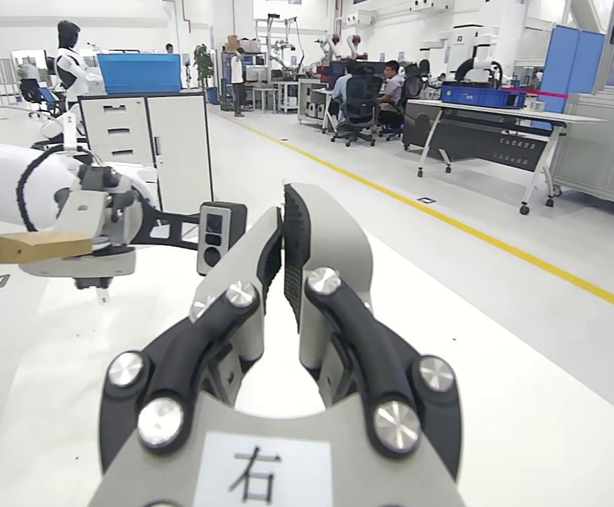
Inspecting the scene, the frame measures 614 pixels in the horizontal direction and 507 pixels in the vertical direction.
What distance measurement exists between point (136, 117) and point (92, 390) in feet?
5.595

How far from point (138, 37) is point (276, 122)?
135.32 inches

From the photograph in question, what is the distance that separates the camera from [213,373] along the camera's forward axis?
0.078 metres

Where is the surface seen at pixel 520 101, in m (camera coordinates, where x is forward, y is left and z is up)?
(2.616, -1.781, 1.250)

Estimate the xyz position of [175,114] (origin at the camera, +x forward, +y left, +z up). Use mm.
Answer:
(1708, 770, 819)

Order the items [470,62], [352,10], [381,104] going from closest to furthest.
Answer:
[470,62], [381,104], [352,10]

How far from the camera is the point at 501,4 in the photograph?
487.6cm

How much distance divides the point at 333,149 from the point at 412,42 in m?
3.604

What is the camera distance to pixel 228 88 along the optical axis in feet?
18.636

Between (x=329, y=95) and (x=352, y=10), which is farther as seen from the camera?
(x=352, y=10)

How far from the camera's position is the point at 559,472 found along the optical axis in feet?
1.008

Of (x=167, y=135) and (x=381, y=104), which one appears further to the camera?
(x=381, y=104)

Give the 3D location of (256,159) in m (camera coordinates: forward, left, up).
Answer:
(3.795, 0.599, 1.174)

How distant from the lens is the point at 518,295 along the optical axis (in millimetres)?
1730

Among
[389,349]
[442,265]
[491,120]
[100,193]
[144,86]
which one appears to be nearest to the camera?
[389,349]

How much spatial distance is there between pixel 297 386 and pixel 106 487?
342 mm

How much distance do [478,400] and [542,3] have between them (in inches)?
313.73

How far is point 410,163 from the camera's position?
12.339ft

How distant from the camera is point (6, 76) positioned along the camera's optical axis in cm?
472.0

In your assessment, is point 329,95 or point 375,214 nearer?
point 375,214

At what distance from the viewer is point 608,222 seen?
242.3cm

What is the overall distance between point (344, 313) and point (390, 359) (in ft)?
0.048

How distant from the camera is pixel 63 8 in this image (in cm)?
468.1
